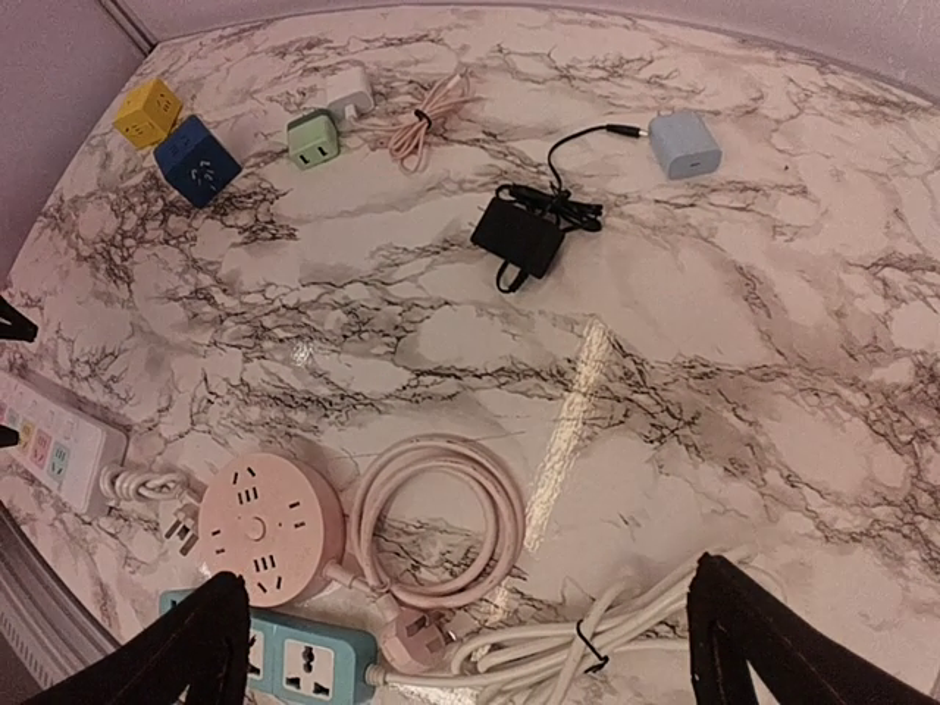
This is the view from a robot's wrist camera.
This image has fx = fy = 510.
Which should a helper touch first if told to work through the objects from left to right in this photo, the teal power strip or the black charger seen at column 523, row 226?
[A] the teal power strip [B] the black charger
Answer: A
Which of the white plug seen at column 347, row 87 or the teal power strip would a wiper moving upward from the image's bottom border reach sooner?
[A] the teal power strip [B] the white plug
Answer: A
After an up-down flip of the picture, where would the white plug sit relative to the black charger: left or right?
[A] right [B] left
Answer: B
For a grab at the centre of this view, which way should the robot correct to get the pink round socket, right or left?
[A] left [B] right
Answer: A
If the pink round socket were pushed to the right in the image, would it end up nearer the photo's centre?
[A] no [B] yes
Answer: B
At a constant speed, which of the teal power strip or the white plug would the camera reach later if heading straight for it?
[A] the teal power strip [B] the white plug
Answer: B
